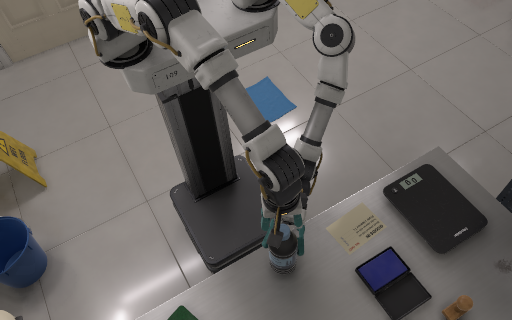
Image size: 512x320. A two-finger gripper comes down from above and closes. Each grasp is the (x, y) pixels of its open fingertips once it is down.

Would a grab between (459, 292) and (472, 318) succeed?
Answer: Yes

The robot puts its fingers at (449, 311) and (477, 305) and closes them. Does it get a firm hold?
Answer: Yes

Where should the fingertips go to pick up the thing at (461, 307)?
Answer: [[452, 295], [471, 315]]

